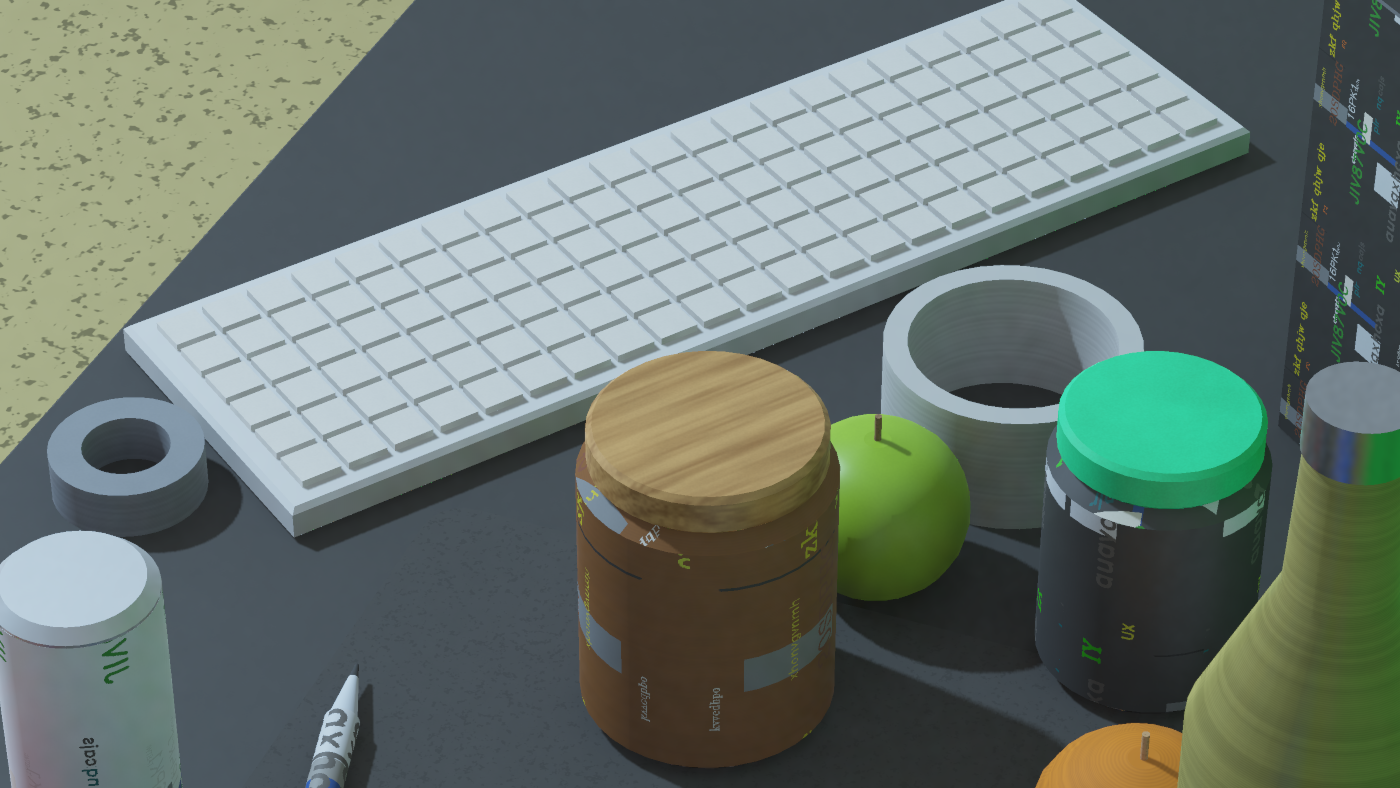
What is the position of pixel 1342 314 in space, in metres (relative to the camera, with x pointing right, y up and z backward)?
(0.227, 0.028, -1.514)

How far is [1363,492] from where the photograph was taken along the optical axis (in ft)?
3.63

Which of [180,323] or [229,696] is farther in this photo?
[180,323]

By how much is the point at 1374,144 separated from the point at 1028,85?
0.920ft

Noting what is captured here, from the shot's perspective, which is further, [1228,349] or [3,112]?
[3,112]

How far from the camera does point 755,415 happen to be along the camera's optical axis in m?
1.39

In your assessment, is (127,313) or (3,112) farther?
(3,112)

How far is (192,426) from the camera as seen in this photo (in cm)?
154.7

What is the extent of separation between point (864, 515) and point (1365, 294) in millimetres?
195

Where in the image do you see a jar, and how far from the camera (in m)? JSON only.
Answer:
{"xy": [707, 559], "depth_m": 1.369}

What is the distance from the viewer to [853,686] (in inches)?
57.70

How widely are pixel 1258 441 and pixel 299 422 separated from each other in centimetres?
36.0

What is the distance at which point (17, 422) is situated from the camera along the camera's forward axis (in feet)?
9.30

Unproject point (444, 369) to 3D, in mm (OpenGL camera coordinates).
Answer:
(-94, 9, -1578)

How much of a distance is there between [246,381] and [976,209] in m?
0.29

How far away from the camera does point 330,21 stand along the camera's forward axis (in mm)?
3214

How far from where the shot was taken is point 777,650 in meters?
1.40

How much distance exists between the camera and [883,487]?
4.796ft
